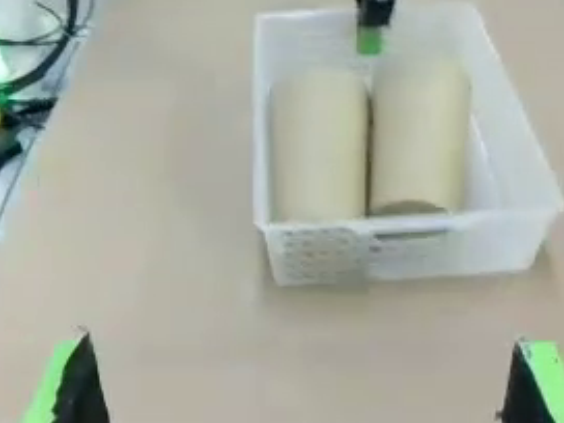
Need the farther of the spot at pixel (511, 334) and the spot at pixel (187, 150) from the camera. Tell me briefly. It would be the spot at pixel (187, 150).
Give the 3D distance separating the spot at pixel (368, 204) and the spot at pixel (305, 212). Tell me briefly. Roughly 5.3 centimetres in a straight line.
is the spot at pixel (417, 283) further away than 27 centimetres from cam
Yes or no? Yes
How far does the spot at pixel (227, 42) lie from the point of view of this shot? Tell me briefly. Maybe 80.5 centimetres.
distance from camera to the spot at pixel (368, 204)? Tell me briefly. About 54.4 centimetres.
